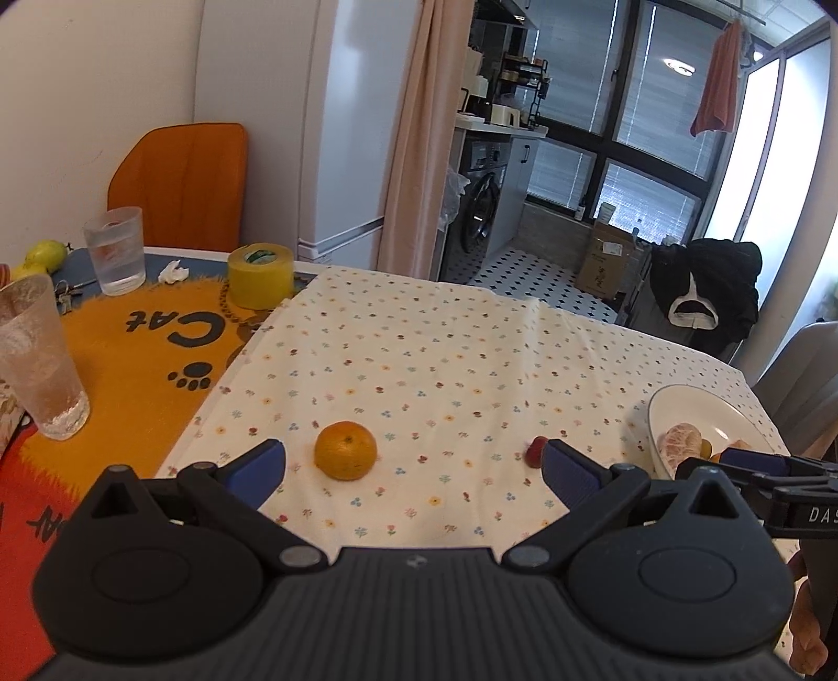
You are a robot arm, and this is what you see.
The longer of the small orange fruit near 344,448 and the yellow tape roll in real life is the yellow tape roll.
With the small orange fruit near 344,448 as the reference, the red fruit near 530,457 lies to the right in the picture.
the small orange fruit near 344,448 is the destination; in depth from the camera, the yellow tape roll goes closer
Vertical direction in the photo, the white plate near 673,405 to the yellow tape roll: up.
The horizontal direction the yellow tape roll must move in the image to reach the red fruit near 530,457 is right.
